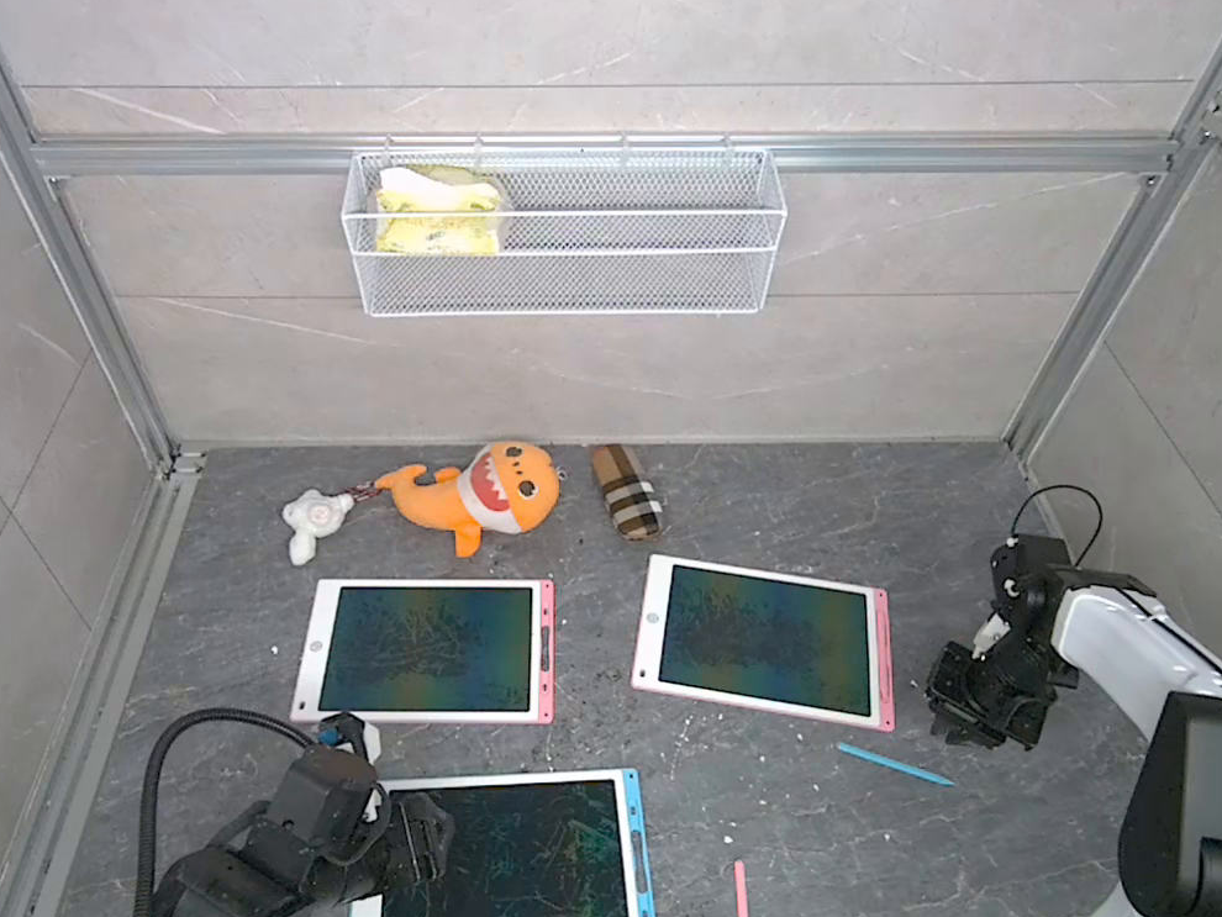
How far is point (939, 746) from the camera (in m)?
0.950
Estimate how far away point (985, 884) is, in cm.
86.1
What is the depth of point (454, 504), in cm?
108.0
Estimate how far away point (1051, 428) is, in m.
1.215
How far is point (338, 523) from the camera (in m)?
1.114
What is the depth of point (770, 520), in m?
1.152
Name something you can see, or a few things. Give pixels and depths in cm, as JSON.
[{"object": "yellow white cloth in basket", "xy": [431, 211], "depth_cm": 88.6}, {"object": "orange shark plush toy", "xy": [510, 488], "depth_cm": 107.3}, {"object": "white small plush toy", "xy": [311, 515], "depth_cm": 109.9}, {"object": "white wire mesh basket", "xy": [480, 228], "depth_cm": 88.1}]
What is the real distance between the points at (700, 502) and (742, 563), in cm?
10.5
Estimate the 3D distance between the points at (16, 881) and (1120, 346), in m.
1.373
